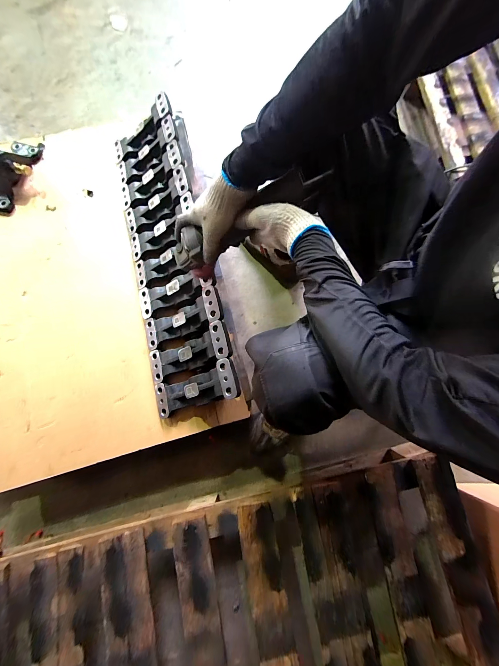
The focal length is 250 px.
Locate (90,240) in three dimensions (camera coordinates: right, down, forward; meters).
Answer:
(-0.446, -0.260, 0.703)

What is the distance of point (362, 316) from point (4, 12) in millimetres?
1756

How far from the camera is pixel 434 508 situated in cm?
59.4

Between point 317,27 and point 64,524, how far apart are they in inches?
82.07

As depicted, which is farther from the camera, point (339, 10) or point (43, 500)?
point (339, 10)

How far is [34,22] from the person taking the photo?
3.117ft

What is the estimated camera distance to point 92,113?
89.8 centimetres

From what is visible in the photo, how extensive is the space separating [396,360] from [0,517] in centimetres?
100.4

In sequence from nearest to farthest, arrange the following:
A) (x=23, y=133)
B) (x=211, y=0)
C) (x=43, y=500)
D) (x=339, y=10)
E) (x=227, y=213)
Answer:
(x=227, y=213) < (x=43, y=500) < (x=23, y=133) < (x=211, y=0) < (x=339, y=10)

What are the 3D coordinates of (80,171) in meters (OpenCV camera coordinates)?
(-0.490, -0.468, 0.724)

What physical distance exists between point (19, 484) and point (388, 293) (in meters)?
0.864

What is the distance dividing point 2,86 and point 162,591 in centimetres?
174.2

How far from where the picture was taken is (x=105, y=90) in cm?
90.9

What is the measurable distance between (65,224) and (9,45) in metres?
0.883

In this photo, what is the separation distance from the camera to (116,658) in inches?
20.25

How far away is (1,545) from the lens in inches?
24.81

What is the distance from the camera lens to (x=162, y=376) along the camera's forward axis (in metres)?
0.596

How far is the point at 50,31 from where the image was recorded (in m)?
0.944

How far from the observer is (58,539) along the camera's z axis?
645mm

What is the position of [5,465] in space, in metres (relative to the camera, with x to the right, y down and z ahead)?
(-0.550, 0.298, 0.564)

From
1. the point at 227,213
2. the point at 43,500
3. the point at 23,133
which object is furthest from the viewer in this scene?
the point at 23,133

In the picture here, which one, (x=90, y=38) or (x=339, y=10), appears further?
(x=339, y=10)

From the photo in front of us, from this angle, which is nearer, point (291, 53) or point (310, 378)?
point (310, 378)
